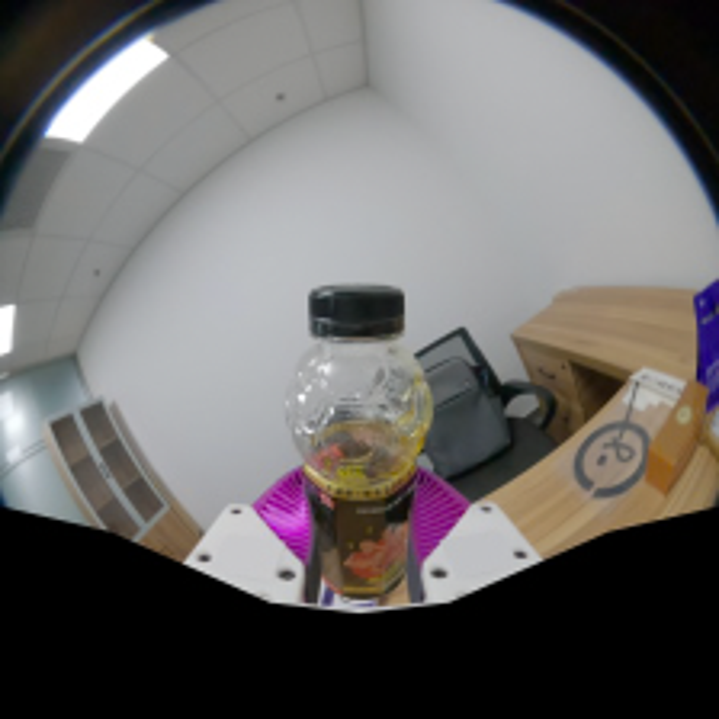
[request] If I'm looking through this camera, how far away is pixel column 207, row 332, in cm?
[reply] Approx. 156.5 centimetres
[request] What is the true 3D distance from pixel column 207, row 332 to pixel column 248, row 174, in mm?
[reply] Approx. 1050 millimetres
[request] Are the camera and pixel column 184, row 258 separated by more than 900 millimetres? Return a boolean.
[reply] True
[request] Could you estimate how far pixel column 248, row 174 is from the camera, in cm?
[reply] Approx. 139.5 centimetres
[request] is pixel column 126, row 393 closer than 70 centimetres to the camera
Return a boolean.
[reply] False
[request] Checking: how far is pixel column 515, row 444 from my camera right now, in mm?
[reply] Approx. 893 millimetres
